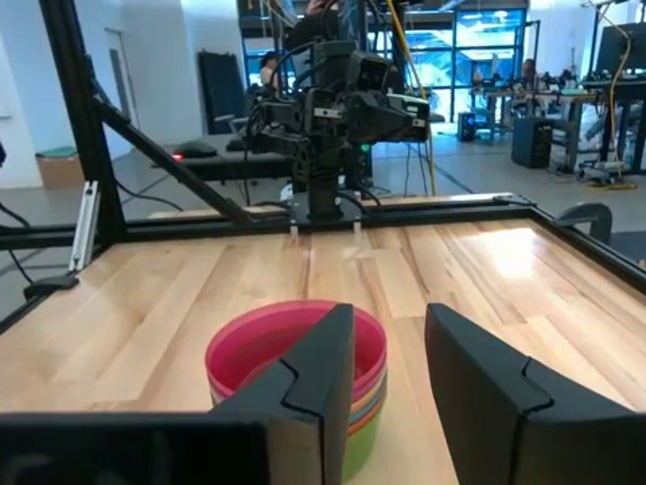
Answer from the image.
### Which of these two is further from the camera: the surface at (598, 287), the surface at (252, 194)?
The surface at (252, 194).

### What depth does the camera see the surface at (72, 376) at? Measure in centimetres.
41.1 cm.

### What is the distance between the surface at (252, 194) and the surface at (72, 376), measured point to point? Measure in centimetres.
82.2 cm.

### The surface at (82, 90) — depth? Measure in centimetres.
67.5 cm.

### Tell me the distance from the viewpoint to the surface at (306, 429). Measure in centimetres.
4.9 cm.

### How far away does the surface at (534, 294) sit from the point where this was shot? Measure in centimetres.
50.3 cm.

